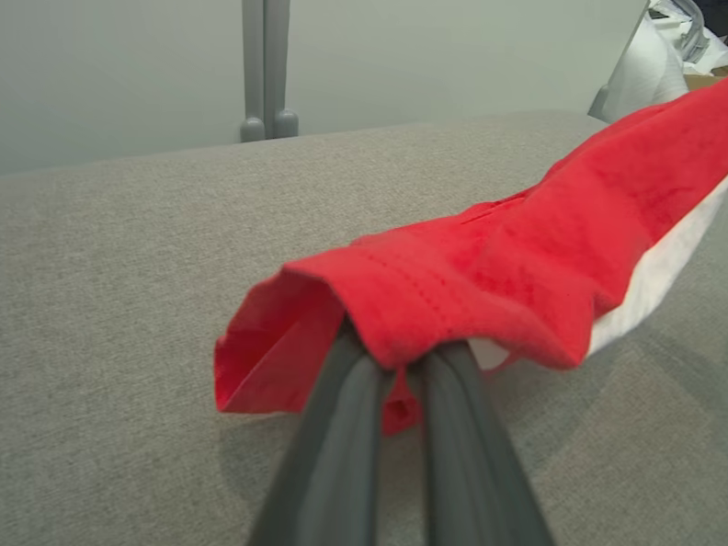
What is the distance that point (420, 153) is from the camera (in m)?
0.41

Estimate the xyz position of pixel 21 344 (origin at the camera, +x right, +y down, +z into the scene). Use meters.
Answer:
(-0.166, 0.035, 0.223)

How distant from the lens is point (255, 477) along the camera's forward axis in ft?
0.65

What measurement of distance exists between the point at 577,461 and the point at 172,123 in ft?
2.06

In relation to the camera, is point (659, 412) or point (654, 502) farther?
point (659, 412)

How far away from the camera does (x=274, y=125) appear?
2.384 feet

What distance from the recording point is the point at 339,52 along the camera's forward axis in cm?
69.5

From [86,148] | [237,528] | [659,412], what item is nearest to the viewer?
[237,528]

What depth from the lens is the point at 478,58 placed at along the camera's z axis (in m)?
0.83

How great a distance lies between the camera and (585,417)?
24.5 centimetres

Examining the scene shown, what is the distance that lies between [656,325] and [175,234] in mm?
331

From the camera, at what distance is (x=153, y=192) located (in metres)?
0.32

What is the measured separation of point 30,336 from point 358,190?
0.23m

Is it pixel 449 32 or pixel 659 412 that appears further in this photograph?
pixel 449 32

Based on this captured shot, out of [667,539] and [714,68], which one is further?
[714,68]

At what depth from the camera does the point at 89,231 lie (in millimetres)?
285

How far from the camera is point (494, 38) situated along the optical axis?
81.1cm

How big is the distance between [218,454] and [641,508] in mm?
204

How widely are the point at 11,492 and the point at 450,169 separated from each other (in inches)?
14.23

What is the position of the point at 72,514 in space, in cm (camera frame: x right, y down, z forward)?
(-11.3, 9.3, 17.9)

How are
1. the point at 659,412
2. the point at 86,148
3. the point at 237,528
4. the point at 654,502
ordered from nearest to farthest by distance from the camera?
the point at 237,528, the point at 654,502, the point at 659,412, the point at 86,148

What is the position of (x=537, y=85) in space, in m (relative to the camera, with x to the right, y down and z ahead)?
(0.390, -0.421, 0.957)

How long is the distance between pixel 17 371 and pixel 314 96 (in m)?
0.62
